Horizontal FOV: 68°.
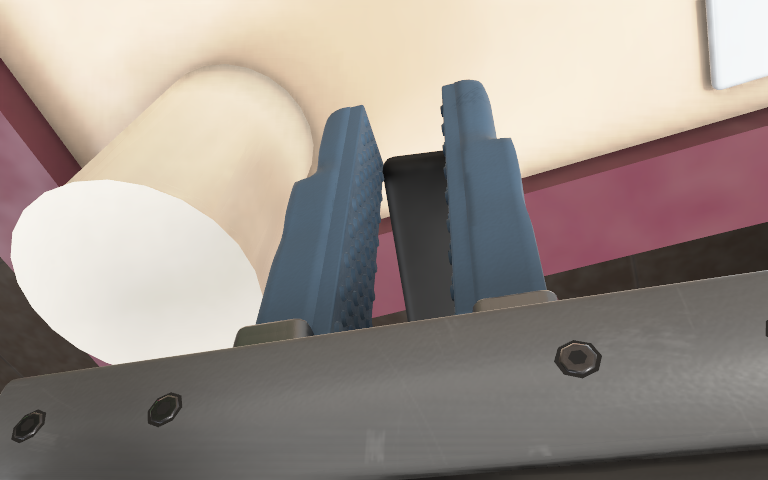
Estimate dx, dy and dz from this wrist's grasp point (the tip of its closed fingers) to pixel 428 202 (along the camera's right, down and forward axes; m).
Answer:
(0.005, 0.020, 0.003)

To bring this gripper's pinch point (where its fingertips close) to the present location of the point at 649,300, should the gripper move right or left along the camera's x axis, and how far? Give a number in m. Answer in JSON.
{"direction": "right", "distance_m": 0.023}

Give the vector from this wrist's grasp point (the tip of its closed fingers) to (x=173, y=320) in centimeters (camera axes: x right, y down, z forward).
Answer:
(-9.1, 6.2, 7.7)

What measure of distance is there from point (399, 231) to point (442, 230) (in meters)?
0.012

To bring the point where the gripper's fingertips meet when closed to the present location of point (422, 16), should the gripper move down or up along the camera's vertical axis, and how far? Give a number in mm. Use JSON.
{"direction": "up", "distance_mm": 82}

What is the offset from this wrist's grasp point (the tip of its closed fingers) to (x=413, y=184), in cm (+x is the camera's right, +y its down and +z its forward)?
(0.1, 1.5, 0.1)

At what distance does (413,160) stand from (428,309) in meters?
0.045

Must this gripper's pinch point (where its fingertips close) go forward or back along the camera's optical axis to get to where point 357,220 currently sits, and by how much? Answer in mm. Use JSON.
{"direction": "back", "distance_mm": 33}

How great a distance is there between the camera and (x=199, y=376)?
7.5cm

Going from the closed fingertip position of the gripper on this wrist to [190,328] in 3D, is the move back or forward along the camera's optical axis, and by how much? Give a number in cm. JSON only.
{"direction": "forward", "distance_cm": 7.8}

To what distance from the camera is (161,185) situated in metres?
0.202

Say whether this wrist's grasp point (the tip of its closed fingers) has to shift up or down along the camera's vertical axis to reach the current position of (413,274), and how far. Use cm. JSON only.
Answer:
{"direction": "down", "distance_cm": 4.0}

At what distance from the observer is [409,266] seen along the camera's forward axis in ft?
0.536

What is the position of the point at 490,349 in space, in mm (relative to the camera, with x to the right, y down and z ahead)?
(12, 13, 65)

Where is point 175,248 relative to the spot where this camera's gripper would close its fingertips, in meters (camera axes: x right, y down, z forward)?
(-0.083, 0.033, 0.056)

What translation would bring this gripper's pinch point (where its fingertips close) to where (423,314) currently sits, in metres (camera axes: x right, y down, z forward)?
(0.005, 0.052, 0.018)

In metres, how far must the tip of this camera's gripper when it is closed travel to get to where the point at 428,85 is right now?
0.163

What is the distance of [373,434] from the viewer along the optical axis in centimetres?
6.2

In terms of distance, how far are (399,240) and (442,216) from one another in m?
0.014

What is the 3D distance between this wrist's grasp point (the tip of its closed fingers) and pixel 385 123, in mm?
171
